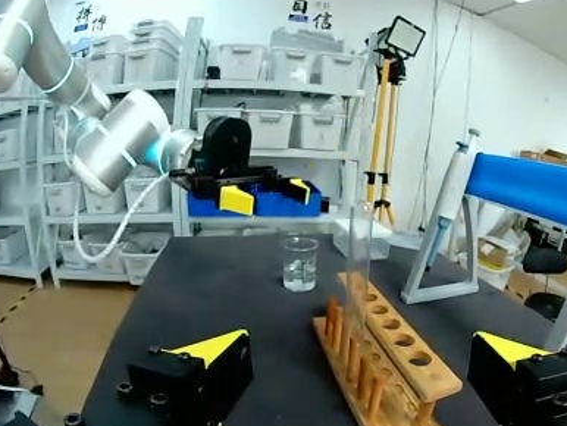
What distance is the spot at x=322, y=18 from the camera at?
(a) 2.2 meters (b) 1.2 meters
-> a
Depth comparison between the spot at x=175, y=19 and the spot at x=478, y=71: which is farther?
(a) the spot at x=478, y=71 (b) the spot at x=175, y=19
-> a
the depth at the spot at x=475, y=225?
(a) 0.8 meters (b) 0.5 meters
-> b
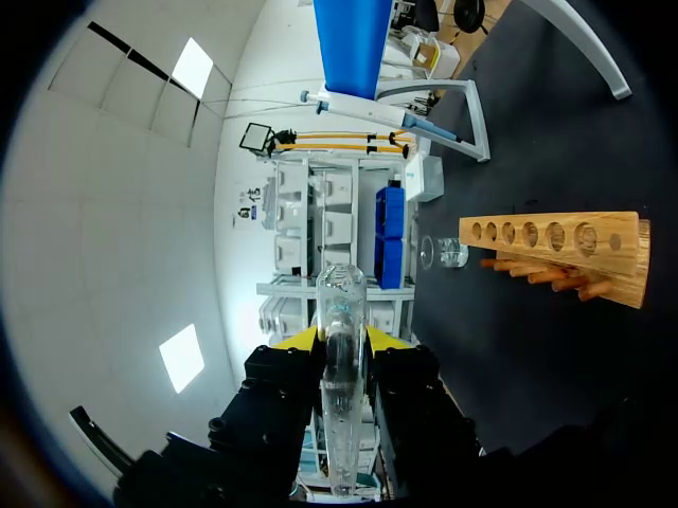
What distance is the spot at x=202, y=156 from the camera at?
(a) 0.5 meters (b) 2.0 meters (c) 0.8 meters (d) 1.2 meters
-> b
Depth comparison between the tube at pixel x=341, y=393 and the spot at x=218, y=118: which is farther?
(a) the tube at pixel x=341, y=393 (b) the spot at x=218, y=118
-> b
the depth at the spot at x=360, y=124?
(a) 2.2 meters (b) 1.1 meters (c) 0.6 meters
-> a
